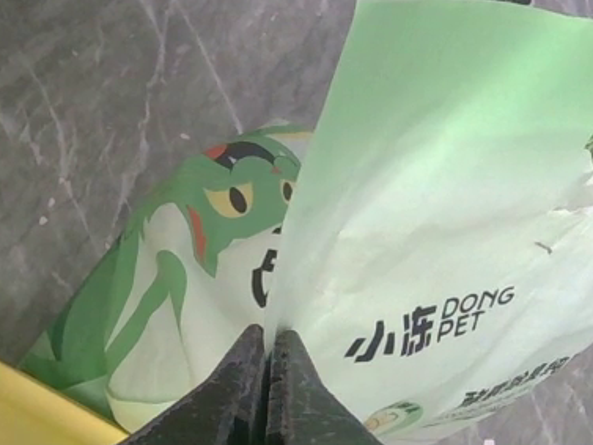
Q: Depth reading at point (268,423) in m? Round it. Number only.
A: 0.09
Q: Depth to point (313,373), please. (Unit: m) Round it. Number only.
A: 0.11
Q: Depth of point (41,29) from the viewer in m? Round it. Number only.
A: 0.38
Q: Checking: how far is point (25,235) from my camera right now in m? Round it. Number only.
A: 0.36
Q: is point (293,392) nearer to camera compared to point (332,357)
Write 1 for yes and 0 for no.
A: 1
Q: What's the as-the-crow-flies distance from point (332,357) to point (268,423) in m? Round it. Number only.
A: 0.07
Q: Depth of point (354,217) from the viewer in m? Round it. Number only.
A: 0.15
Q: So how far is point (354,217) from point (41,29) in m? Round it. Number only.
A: 0.30
